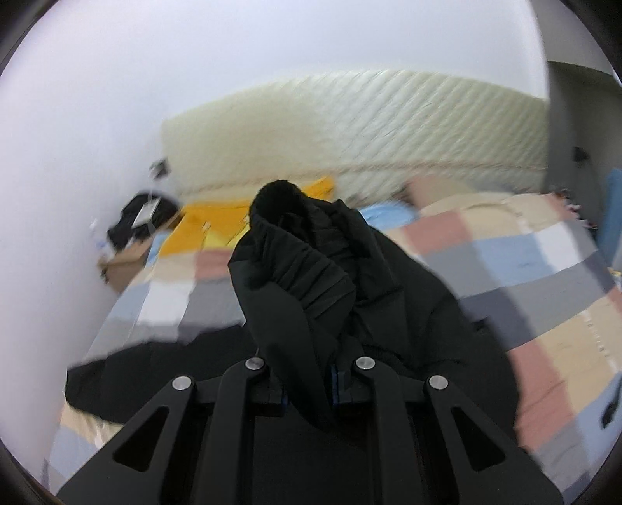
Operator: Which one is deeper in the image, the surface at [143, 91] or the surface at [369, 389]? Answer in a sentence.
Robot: Comparing how far the surface at [369, 389] and the surface at [143, 91] are from the camera, the farther is the surface at [143, 91].
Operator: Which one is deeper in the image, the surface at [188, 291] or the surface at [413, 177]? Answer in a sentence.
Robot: Comparing how far the surface at [413, 177] and the surface at [188, 291] are from the camera, the farther is the surface at [413, 177].
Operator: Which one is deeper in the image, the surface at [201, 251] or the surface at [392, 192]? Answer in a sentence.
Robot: Comparing how far the surface at [392, 192] and the surface at [201, 251] are from the camera, the farther is the surface at [392, 192].
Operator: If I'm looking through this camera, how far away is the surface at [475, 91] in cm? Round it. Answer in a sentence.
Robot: From the look of it, the surface at [475, 91] is 55 cm from the camera.
